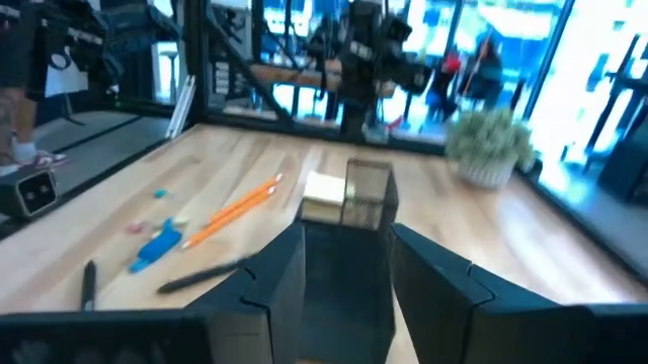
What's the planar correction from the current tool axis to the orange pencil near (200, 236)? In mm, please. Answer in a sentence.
Move the gripper 154 mm to the left and 139 mm down.
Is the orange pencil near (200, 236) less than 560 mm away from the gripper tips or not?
Yes.
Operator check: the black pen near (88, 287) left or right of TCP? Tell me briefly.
Left.
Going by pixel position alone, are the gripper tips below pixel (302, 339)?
No.
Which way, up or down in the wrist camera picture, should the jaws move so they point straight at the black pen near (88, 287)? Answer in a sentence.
I'd say down.
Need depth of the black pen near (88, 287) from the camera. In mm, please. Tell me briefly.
Maybe 292 mm.
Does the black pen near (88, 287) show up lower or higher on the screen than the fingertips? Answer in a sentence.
In the picture, the black pen near (88, 287) appears lower than the fingertips.
